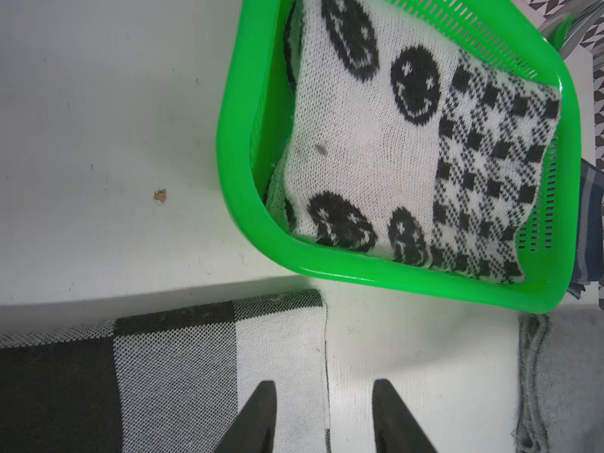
How far does the spot at pixel (194, 103) lie from the point of view of this shot?
21.6 centimeters.
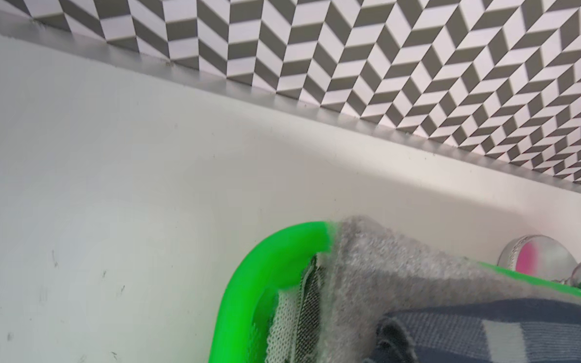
How far does the spot at pixel (275, 107) lie from the point of view of this shot?
38.8 centimeters.
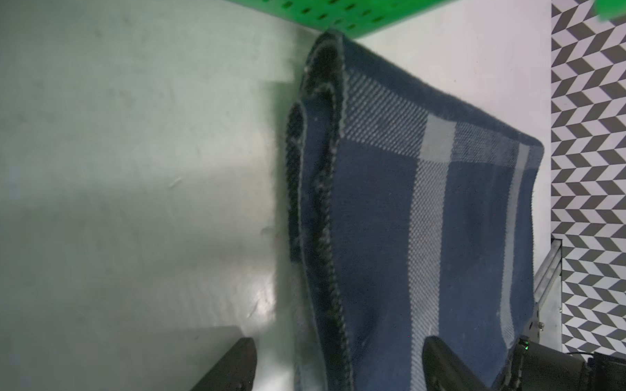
How far does the spot at pixel (495, 343) lie from the point of view of this shot?
19.4 centimeters.
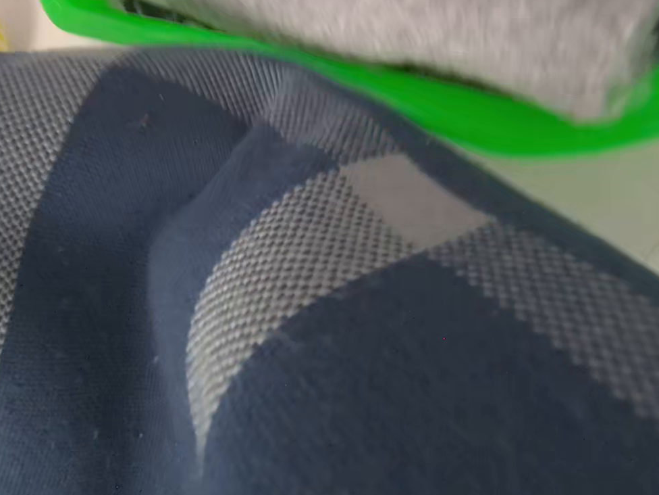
How far does the spot at pixel (435, 79) lie from the point of view of this shot?
18.6 centimeters.
